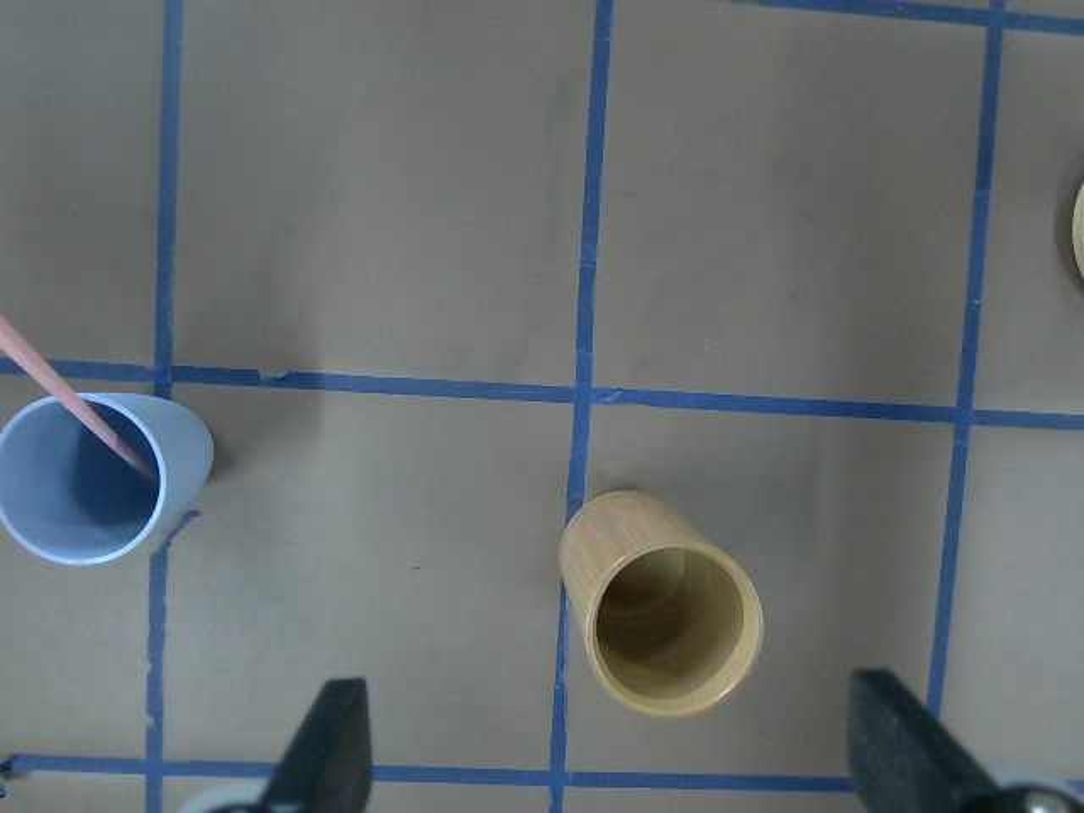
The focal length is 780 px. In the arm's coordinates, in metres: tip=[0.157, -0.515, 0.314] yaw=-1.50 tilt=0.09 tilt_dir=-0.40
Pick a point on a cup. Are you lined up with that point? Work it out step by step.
Cup: at (94, 478)
Where the gripper would land: (546, 496)
Offset right in the image: about -0.251 m
Offset up in the image: about 0.018 m
Image right, in the arm's axes = (cos(yaw), sin(yaw)) = (cos(-1.50), sin(-1.50)) = (0.071, -0.997)
Image up, in the arm's axes = (-sin(yaw), cos(yaw)) = (0.997, 0.071)
Move = offset right * image right + offset up * image up = -0.251 * (0.071, -0.997) + 0.018 * (0.997, 0.071) = (0.000, 0.252) m
Target = tip + move = (0.157, -0.515) + (0.000, 0.252) = (0.157, -0.263) m
Length of the move = sqrt(0.000^2 + 0.252^2) = 0.252 m
Lined up (within 0.02 m)? 0.252 >= 0.02, so no
